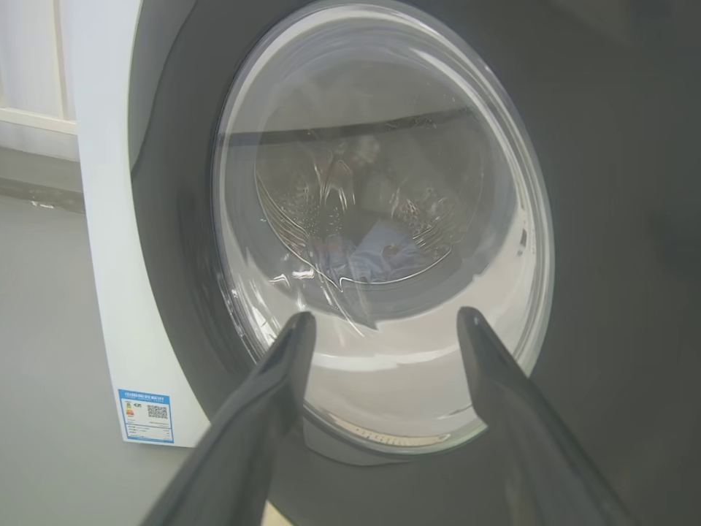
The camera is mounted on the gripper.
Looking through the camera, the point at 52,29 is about 1.036 m away.
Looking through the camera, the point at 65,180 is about 1.210 m away.
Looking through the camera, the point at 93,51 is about 0.338 m away.
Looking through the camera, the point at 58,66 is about 1.084 m away.
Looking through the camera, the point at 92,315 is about 0.832 m away.
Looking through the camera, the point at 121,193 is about 0.393 m away.
